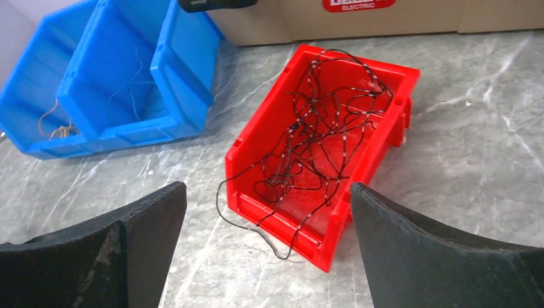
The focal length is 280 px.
pixel (160,145) observed depth: 0.41 metres.
red bin in frame: YES.
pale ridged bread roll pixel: No pale ridged bread roll in view.
pixel (385,241) to pixel (57,154) dist: 0.50 metres.
